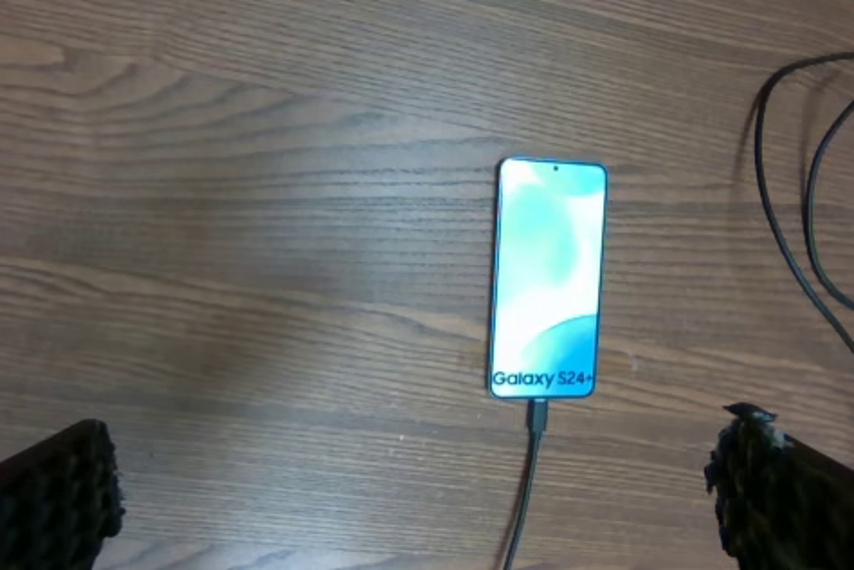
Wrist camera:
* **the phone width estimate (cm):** 7
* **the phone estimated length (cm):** 16
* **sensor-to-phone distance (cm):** 38
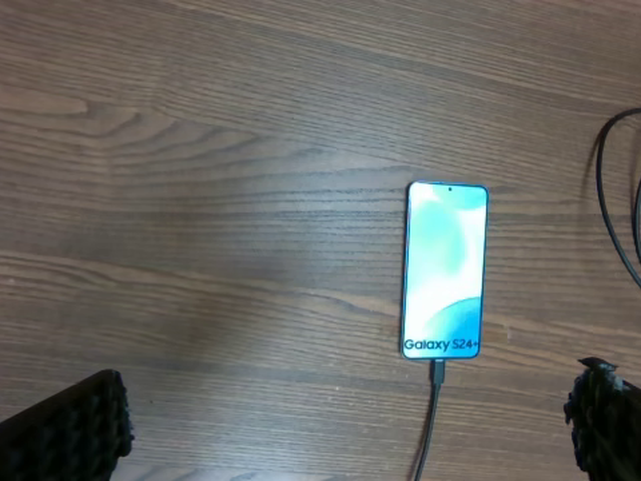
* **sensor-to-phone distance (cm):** 38
